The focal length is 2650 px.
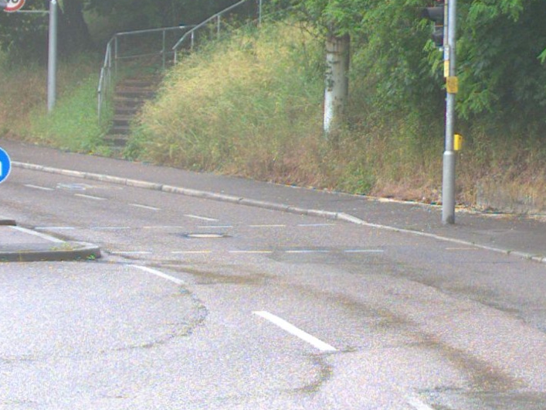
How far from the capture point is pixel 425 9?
3667cm

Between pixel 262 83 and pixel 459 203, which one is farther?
pixel 262 83

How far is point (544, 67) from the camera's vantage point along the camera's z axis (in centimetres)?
3494

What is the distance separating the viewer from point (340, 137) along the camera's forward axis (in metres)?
41.6

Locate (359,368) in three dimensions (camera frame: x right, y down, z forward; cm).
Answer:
(57, 108, 1753)

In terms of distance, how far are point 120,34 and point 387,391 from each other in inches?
1680

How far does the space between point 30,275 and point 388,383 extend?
919 centimetres

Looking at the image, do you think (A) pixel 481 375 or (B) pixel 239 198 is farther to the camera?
(B) pixel 239 198

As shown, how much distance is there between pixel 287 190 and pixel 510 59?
5797mm

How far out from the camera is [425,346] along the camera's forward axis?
1911 cm

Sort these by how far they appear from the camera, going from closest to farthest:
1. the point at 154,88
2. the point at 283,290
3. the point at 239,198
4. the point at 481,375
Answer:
the point at 481,375, the point at 283,290, the point at 239,198, the point at 154,88

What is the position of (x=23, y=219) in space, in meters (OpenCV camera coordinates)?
(-3.13, 0.18, 33.34)

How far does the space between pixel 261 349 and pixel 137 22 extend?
39406mm

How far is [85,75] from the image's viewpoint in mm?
54096

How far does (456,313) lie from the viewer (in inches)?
856

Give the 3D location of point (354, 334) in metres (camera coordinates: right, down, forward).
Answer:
(0.62, 0.98, 20.19)

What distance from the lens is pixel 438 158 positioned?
39.0 meters

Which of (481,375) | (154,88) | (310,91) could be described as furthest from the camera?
(154,88)

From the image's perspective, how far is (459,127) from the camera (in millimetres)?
38498

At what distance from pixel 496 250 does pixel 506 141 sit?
24.5ft

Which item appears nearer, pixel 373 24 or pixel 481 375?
pixel 481 375

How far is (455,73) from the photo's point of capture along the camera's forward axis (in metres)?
36.7

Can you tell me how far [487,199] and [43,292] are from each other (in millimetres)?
14350
